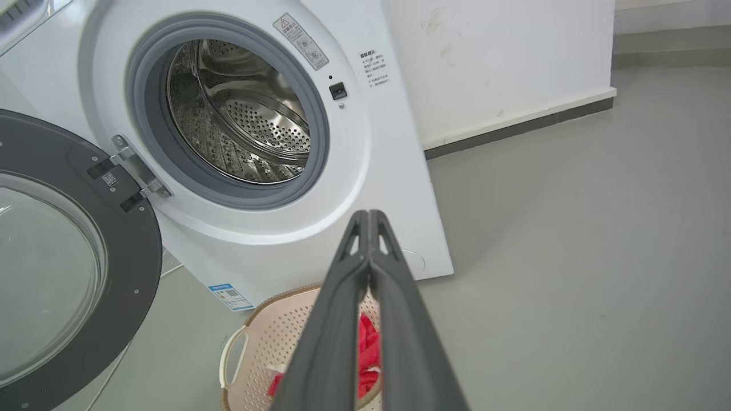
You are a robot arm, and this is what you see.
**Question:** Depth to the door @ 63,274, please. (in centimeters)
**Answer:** The camera is 42.9 cm from the door @ 63,274.

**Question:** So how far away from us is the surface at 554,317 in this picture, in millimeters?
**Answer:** Depth: 526 mm.

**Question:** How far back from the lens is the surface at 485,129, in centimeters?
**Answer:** Depth: 102.5 cm.

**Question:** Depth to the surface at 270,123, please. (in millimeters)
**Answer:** 870 mm.

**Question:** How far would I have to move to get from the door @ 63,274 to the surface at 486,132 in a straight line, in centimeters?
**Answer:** About 116.3 cm, straight-line.

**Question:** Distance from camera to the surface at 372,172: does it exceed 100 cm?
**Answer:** No

